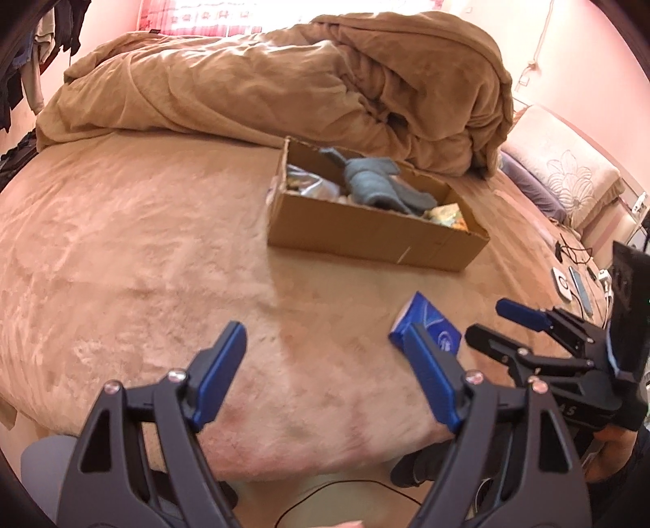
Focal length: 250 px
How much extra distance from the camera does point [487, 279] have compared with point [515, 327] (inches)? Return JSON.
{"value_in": 1.8}
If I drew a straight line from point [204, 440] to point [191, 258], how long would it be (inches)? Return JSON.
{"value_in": 6.0}
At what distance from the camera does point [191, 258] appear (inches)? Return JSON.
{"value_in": 8.0}
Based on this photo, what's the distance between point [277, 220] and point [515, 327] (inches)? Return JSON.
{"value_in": 13.2}
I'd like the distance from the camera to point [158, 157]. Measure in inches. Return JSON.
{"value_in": 12.0}
